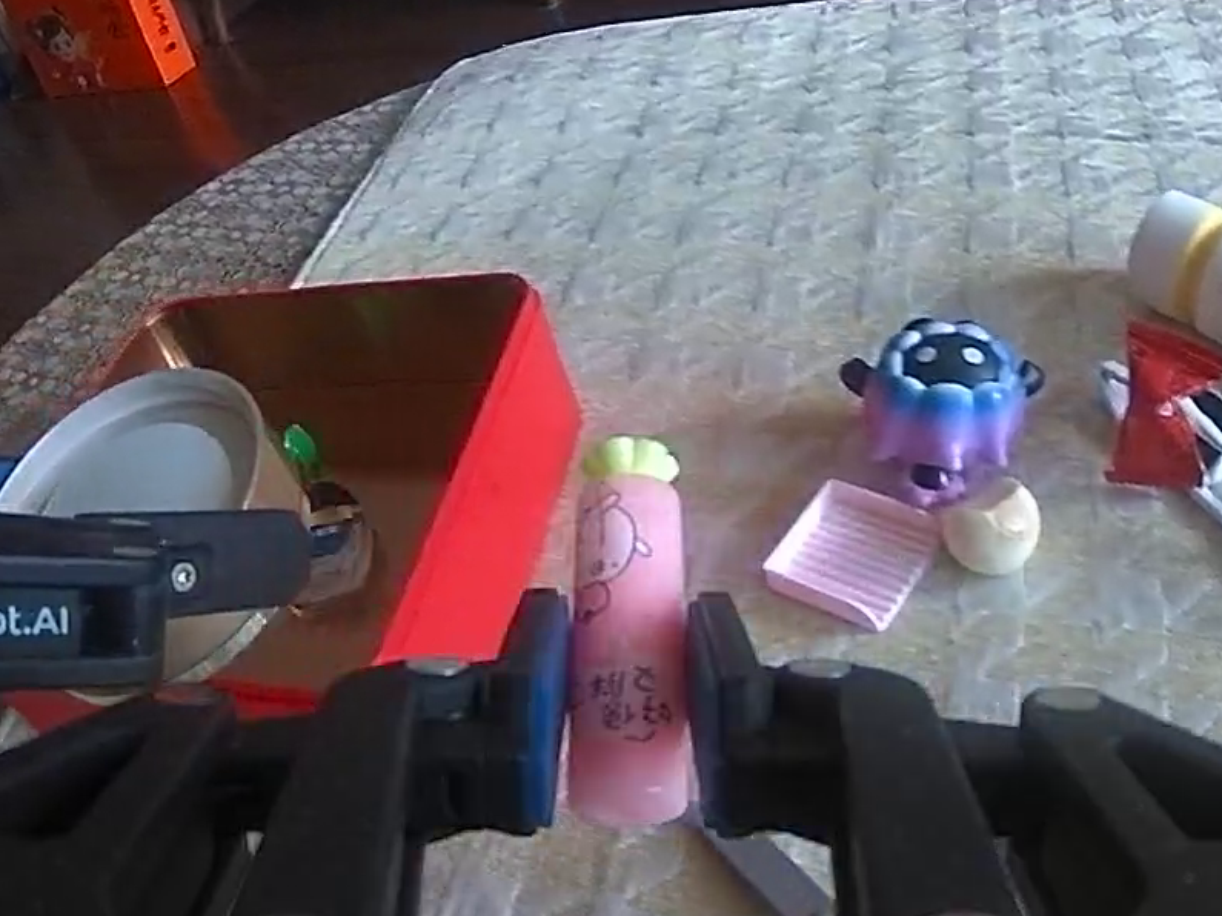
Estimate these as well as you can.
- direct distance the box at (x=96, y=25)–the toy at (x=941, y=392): 2.4m
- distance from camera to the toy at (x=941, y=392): 0.3m
